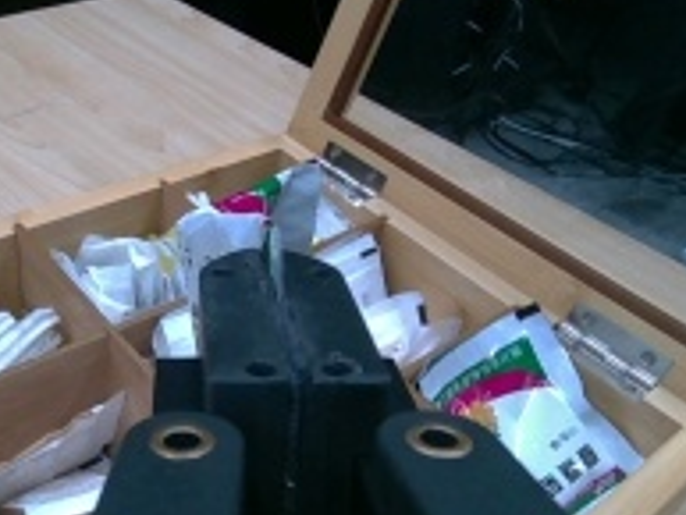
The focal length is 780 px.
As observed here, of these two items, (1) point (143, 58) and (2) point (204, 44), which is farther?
(2) point (204, 44)

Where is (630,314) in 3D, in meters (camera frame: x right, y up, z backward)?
(0.101, -0.020, -0.300)

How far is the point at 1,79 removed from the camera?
0.534 metres

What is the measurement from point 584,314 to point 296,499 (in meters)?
0.247

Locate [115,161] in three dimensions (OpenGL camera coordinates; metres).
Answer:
(-0.144, 0.061, -0.474)

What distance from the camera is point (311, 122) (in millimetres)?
381

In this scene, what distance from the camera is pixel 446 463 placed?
0.231 ft

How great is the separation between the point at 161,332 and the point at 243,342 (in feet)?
0.622

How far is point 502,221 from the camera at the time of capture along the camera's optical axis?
0.329 m

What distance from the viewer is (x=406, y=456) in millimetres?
71

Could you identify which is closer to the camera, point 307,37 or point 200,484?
point 200,484

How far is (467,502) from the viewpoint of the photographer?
0.065 metres

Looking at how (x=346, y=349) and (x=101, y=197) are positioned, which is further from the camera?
(x=101, y=197)

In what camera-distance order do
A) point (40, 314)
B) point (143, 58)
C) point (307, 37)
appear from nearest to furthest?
1. point (40, 314)
2. point (143, 58)
3. point (307, 37)

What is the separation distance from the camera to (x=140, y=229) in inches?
13.13

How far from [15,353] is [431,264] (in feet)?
0.559

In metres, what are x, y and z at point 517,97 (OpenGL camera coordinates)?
(0.434, 0.412, -2.101)

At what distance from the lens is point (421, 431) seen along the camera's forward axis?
0.075m

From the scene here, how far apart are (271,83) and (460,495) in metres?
0.560

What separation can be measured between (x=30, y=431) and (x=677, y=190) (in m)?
1.940

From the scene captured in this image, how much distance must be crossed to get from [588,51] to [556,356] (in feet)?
6.162

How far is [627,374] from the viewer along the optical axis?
0.970 feet

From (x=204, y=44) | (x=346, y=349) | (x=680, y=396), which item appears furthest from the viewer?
(x=204, y=44)
